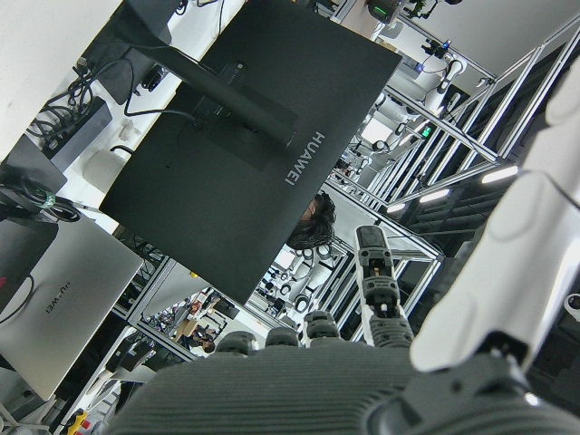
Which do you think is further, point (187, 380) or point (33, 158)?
point (33, 158)

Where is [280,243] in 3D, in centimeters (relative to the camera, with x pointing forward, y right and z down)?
(70.6, -1.8, 3.8)

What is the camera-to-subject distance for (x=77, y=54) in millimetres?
514

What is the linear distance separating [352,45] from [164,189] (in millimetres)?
433

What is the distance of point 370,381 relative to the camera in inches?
3.50

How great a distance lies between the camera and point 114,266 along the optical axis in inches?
31.90

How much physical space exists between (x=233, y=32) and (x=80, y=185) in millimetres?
441

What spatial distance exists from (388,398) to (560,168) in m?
0.06

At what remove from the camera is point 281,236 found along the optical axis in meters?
0.71

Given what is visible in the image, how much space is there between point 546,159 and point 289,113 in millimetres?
697

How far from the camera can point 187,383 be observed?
90 mm

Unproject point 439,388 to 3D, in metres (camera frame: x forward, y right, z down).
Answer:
(0.078, 0.028, 0.031)

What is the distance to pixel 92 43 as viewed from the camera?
0.62 meters

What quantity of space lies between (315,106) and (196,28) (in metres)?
0.36

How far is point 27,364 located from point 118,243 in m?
0.29

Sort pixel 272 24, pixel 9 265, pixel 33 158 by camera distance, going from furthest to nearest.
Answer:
1. pixel 272 24
2. pixel 9 265
3. pixel 33 158

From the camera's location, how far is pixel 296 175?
72.6cm

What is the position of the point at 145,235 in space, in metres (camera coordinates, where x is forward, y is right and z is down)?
(0.720, -0.249, 0.025)

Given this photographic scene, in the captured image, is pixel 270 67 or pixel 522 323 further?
pixel 270 67

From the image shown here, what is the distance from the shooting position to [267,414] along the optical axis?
0.08 meters

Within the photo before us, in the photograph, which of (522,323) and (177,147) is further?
(177,147)

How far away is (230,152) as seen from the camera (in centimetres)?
73.9

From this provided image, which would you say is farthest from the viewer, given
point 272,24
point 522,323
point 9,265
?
point 272,24
